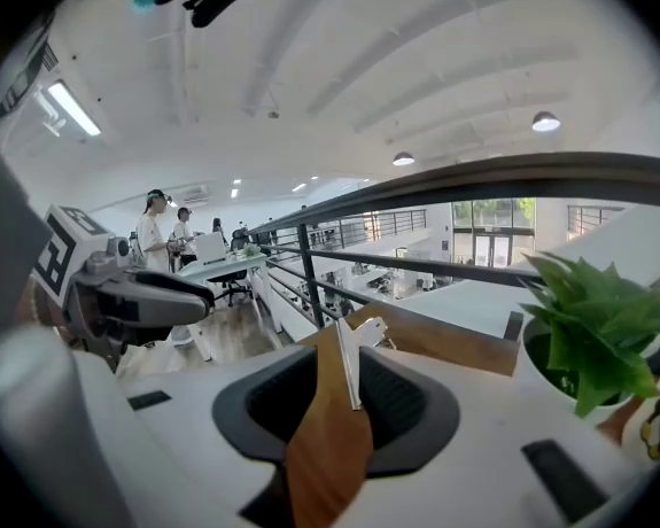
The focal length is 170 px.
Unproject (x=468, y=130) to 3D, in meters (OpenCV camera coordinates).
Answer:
(3.892, -3.778, 3.250)

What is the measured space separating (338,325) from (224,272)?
1253mm

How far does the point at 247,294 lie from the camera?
2.838 meters

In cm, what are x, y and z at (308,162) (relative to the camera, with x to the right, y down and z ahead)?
(-56.4, -256.4, 396.0)

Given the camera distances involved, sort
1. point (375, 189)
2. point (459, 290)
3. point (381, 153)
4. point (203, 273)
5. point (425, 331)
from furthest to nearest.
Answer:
point (381, 153) > point (459, 290) > point (203, 273) > point (375, 189) > point (425, 331)

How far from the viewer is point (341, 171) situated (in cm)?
450.3

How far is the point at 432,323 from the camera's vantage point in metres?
0.282

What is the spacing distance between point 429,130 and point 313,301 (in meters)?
5.565

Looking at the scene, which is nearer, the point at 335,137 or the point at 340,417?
the point at 340,417

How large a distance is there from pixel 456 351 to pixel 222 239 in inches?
72.78

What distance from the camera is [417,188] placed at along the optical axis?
363mm

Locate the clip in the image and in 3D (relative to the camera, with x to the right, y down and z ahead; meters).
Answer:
(350, 356), at (0.029, 0.134, 0.232)

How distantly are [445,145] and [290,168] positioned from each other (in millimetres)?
4936

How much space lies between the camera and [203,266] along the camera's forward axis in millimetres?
1353

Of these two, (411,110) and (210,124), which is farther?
(411,110)

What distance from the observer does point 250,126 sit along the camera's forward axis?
2.996 metres

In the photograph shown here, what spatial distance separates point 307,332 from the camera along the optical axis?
57.50 inches

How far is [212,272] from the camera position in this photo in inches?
47.10
